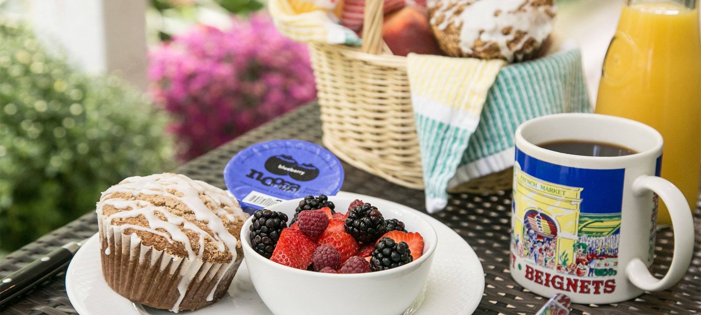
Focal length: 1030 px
depth at the white coffee mug (metres): 0.636
viewer distance to the blackberry @ x=266, y=230 (metres): 0.614
the paper muffin liner depth (metres): 0.627
